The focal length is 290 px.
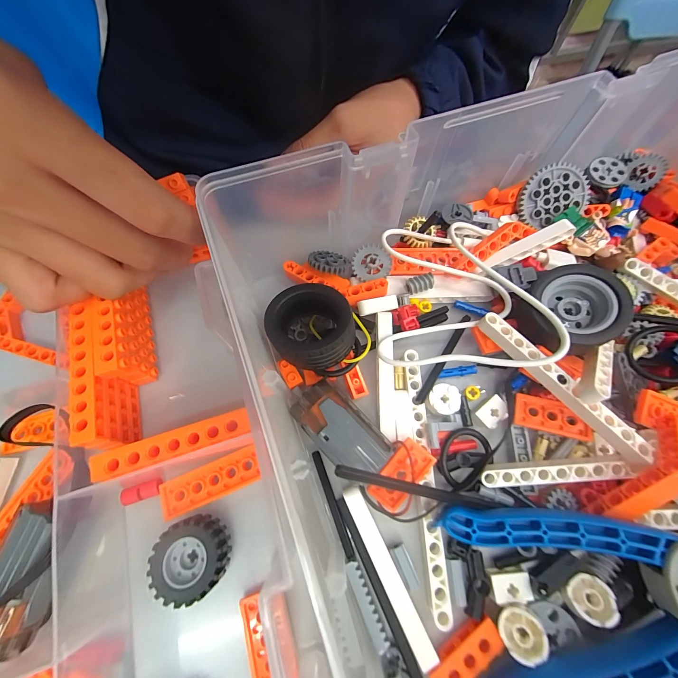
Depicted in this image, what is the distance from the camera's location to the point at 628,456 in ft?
0.414

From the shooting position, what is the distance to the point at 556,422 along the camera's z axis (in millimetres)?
142

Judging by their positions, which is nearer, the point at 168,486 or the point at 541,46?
the point at 168,486

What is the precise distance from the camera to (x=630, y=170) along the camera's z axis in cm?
19.8

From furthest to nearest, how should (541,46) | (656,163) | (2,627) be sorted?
1. (541,46)
2. (656,163)
3. (2,627)

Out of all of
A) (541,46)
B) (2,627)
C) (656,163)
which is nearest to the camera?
(2,627)

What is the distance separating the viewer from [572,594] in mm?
121

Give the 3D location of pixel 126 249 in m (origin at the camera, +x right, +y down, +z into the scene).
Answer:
(-0.093, -0.039, 0.129)

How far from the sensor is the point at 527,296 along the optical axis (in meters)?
0.144

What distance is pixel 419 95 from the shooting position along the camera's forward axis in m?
0.218

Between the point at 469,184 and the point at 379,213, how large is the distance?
79mm

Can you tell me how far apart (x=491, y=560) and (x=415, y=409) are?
0.238 feet

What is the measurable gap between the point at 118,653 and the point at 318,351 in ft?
0.488

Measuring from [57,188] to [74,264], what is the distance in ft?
0.103

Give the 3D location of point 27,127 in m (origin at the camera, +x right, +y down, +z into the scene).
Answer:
(-0.097, -0.066, 0.092)

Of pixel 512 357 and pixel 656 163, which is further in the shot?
pixel 656 163

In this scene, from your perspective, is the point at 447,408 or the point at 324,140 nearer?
the point at 447,408

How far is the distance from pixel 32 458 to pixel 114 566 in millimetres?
71

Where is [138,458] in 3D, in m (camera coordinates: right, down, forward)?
(-0.082, 0.049, 0.120)

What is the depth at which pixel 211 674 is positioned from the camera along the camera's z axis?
12.0 cm

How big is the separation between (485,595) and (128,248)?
0.212 meters

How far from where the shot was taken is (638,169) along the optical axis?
197mm

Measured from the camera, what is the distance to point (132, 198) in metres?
0.104
